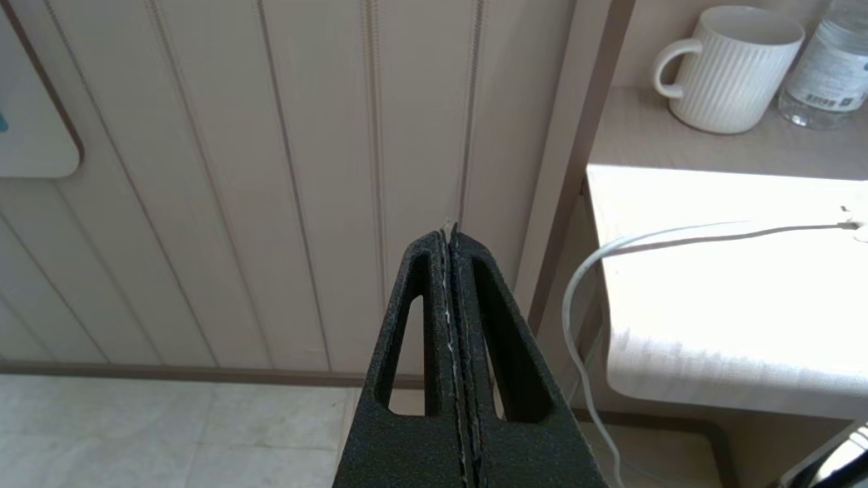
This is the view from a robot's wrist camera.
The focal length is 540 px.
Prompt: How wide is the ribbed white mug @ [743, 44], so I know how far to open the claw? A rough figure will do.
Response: about 10 centimetres

